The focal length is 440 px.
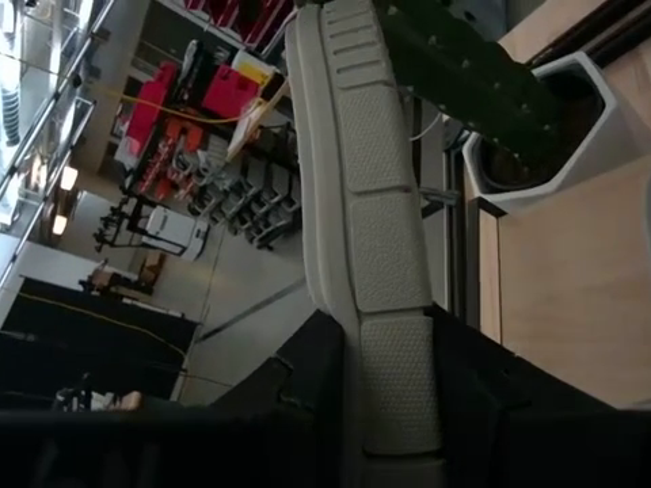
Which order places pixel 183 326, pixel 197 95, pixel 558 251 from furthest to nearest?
pixel 183 326 → pixel 197 95 → pixel 558 251

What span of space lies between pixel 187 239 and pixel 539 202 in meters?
5.331

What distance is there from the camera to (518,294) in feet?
1.023

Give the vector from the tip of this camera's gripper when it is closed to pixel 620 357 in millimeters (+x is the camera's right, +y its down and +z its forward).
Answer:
(151, 43, 128)

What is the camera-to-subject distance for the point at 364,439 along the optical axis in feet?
0.260

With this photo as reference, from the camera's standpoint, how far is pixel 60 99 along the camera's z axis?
195.05 inches

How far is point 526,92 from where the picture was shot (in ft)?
1.107

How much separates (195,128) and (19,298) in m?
2.625

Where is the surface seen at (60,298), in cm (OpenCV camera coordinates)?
(-254.8, 52.9, 426.6)

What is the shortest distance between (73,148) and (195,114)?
2937 millimetres

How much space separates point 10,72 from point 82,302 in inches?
100.11

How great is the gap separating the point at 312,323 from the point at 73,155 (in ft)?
18.936

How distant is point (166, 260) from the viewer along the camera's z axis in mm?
5320

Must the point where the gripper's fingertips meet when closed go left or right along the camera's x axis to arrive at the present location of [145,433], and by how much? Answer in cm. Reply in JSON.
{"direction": "left", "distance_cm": 2.8}

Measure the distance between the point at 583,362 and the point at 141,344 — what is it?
4.674 metres

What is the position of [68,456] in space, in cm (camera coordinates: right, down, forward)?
(-2.1, 1.8, 3.6)

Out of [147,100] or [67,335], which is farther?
[67,335]

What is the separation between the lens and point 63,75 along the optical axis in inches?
193.61

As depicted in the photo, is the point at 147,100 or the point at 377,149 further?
the point at 147,100

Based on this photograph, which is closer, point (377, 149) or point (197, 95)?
point (377, 149)

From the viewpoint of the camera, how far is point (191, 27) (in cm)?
499.2

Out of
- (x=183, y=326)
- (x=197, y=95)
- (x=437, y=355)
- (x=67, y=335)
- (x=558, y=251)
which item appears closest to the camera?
(x=437, y=355)

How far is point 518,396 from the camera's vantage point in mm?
60

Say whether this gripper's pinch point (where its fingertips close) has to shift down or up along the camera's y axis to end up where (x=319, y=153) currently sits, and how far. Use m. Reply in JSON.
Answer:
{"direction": "up", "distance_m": 0.040}

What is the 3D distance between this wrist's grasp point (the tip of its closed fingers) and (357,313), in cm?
2.4

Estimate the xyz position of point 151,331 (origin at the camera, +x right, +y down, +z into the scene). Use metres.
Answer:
(-1.772, 0.892, 4.505)

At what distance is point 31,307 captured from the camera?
411.8cm
